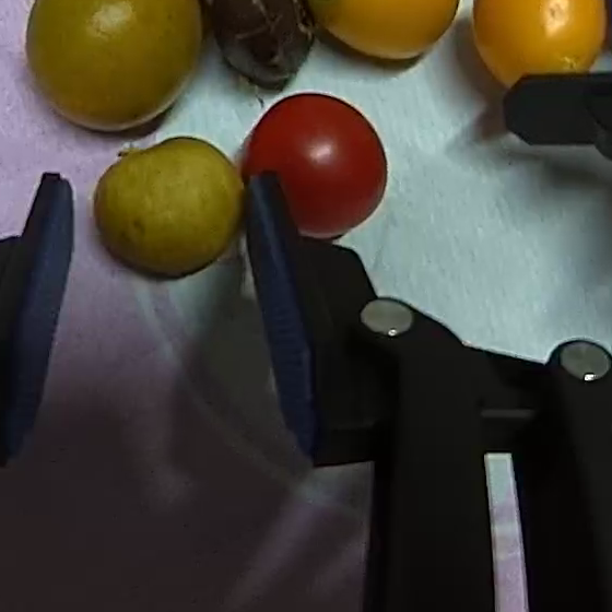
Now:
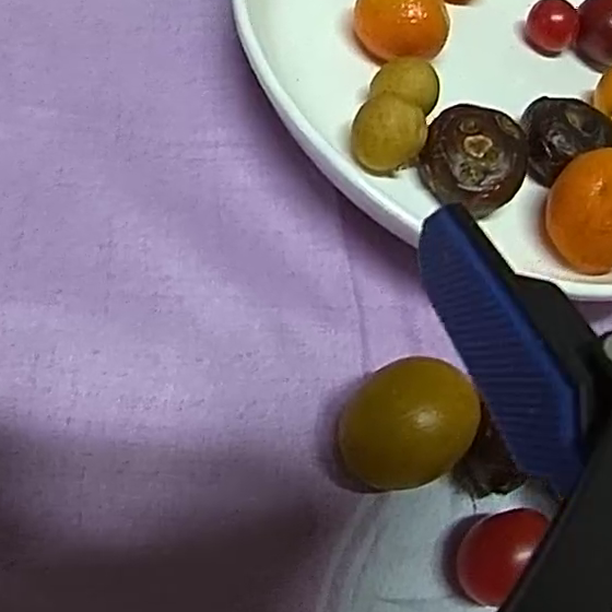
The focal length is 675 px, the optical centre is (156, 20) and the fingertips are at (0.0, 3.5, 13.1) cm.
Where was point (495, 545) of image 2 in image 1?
[286, 150]
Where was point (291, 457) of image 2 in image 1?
[11, 143]
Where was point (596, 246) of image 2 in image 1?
out of view
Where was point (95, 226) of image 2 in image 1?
out of view
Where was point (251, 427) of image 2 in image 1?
out of view
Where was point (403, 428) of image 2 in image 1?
[94, 36]
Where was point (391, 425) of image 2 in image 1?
[79, 40]
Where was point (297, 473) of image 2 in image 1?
[29, 158]
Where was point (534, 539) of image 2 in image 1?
[328, 124]
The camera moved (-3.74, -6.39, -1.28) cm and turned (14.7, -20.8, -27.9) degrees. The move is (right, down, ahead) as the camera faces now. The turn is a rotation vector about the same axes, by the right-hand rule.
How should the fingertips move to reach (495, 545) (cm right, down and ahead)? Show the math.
Match in image 1: (286, 150)
Lens distortion: too large to triangulate
Estimated depth ≈ 12.0 cm
Right of the camera ≈ 9.0 cm
Down from the camera ≈ 13.9 cm
Offset = (right, down, depth) - fingertips = (9.0, 13.9, 12.0) - (0.0, 3.5, 13.1) = (9.0, 10.4, -1.1) cm
Between the fingers? no
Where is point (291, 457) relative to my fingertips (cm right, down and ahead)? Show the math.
Match in image 1: (11, 143)
Lens distortion: too large to triangulate
Estimated depth ≈ 15.6 cm
Right of the camera ≈ 3.7 cm
Down from the camera ≈ 12.1 cm
Offset = (right, down, depth) - fingertips = (3.7, 12.1, 15.6) - (0.0, 3.5, 13.1) = (3.7, 8.6, 2.5) cm
Between the fingers? no
